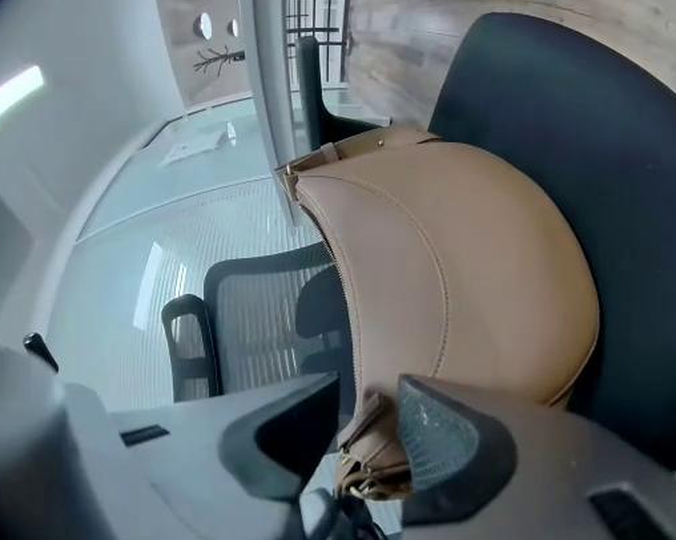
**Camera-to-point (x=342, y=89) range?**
About 2.041 m from the camera.

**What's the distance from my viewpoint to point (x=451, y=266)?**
Depth: 0.118 m.

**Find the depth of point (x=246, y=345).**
About 0.444 m from the camera.

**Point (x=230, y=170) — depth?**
It's 1.044 m away.

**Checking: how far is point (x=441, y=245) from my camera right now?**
It's about 0.123 m away.

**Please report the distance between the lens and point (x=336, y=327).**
About 0.396 m.

